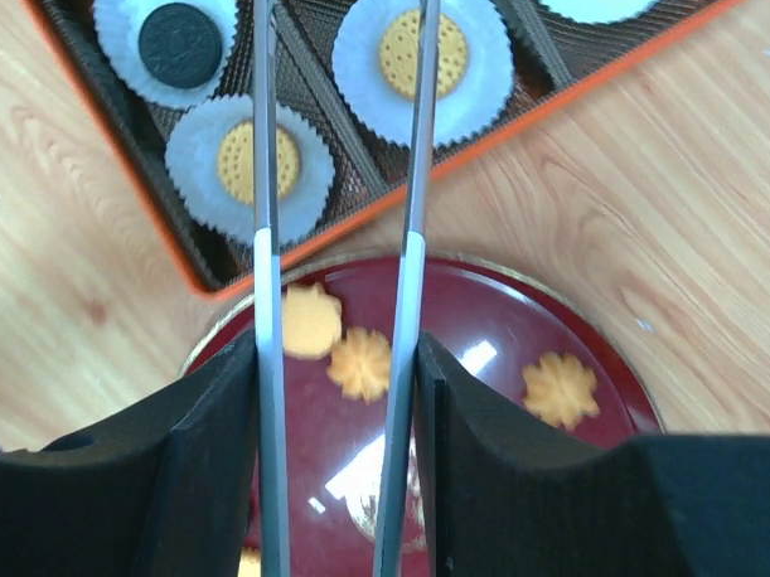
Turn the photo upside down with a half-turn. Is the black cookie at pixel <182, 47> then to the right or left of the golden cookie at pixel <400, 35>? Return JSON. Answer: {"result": "right"}
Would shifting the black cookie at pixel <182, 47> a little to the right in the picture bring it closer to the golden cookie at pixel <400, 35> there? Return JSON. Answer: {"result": "yes"}
